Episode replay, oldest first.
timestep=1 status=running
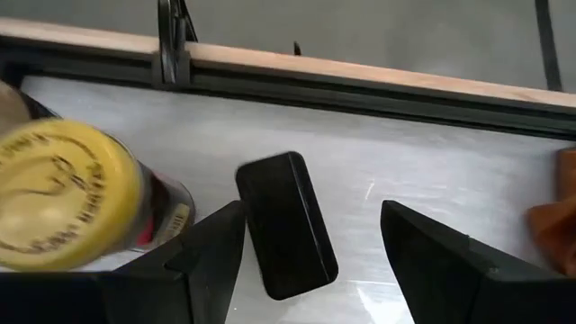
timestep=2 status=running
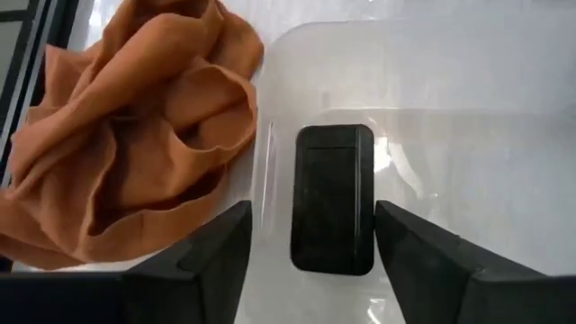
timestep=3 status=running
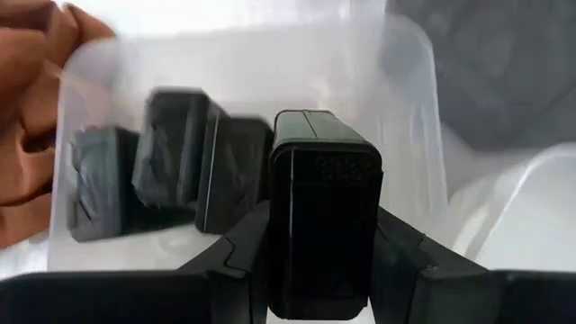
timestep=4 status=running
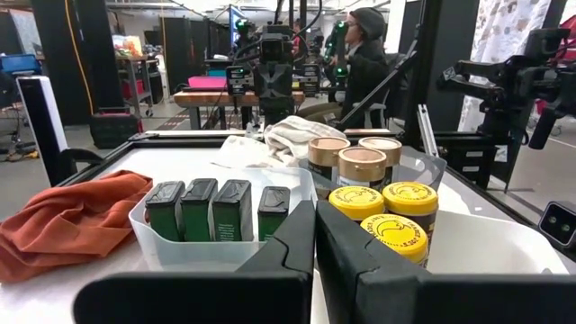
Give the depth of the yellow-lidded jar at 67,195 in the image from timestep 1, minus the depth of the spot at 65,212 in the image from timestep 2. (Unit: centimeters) -8 centimeters
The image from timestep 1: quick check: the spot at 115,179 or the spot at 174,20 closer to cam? the spot at 115,179
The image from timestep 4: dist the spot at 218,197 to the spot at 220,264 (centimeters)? 7 centimeters
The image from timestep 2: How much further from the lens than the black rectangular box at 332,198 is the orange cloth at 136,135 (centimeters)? 8 centimeters
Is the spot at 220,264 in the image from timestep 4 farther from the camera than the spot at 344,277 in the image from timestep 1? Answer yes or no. yes
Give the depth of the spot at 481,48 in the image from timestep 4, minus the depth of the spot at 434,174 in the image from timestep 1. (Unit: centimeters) 202 centimeters
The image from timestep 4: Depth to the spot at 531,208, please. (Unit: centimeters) 236 centimeters
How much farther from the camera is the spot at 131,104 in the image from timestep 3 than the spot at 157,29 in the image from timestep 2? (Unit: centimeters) 7 centimeters
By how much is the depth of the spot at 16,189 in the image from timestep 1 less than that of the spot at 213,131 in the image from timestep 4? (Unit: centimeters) 77 centimeters
